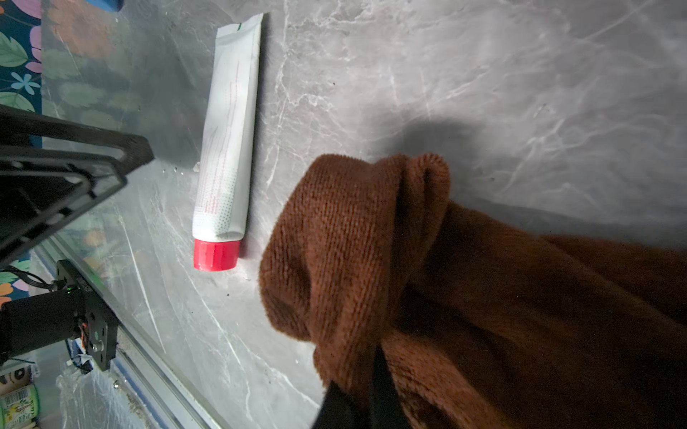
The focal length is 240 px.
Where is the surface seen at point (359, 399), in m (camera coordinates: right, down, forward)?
(0.002, 0.050, 0.067)

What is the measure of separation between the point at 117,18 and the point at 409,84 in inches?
14.14

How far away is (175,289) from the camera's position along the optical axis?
0.237 meters

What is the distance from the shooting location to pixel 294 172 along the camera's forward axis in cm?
15.6

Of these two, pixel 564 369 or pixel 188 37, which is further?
pixel 188 37

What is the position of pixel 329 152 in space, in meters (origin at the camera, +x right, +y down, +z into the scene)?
(-0.014, -0.032, 0.143)

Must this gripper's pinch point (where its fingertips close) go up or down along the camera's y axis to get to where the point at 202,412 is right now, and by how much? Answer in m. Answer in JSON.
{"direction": "down", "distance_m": 0.124}

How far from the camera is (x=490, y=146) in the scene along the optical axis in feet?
0.340

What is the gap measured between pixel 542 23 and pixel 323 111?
10.5cm

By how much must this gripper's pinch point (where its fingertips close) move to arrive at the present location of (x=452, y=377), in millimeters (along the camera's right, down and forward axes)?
(42, 17, 9)

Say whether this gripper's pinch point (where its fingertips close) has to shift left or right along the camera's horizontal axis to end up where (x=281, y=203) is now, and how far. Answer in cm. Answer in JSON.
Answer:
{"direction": "left", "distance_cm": 4.9}

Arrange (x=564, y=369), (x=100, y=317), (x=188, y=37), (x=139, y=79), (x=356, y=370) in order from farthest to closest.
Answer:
(x=100, y=317)
(x=139, y=79)
(x=188, y=37)
(x=564, y=369)
(x=356, y=370)

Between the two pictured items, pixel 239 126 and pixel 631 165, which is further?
pixel 239 126

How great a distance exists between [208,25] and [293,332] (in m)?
0.228

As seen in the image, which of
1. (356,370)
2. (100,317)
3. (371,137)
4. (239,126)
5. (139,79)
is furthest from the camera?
(100,317)

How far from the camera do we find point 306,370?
160mm

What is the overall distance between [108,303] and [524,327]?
0.462 metres

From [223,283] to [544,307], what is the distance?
0.211m

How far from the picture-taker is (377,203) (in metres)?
0.077

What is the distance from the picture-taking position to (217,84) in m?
0.182

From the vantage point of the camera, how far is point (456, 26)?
0.353 ft

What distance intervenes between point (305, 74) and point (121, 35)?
10.90 inches

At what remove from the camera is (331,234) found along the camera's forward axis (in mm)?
76

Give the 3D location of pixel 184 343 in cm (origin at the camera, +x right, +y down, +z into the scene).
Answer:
(-16.4, 12.2, 23.3)

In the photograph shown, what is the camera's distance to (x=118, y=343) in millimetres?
311

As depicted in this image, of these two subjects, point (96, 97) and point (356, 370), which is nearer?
point (356, 370)

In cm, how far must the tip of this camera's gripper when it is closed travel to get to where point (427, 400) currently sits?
4.9
